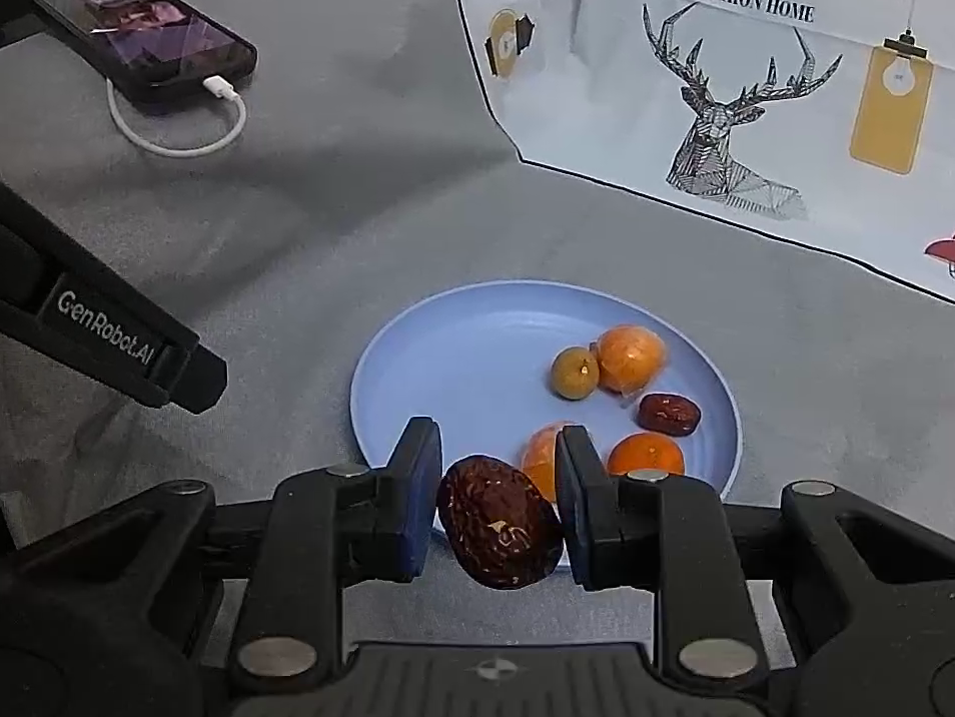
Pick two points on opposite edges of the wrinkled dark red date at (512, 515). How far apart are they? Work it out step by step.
Actual size ≈ 1.8 cm
Edge pixels: (449, 541), (548, 501)
Apparent size = √((548 - 449)² + (541 - 501)²) = 107 px
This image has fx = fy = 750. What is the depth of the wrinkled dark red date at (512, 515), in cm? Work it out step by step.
Depth = focal length · actual size / apparent size = 750 · 1.8 / 107 = 12.6 cm
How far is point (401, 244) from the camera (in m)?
0.510
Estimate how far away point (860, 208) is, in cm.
59.8
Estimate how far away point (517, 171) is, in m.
0.620
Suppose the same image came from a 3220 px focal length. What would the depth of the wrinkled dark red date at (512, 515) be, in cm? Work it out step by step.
Depth = focal length · actual size / apparent size = 3220 · 1.8 / 107 = 54.2 cm
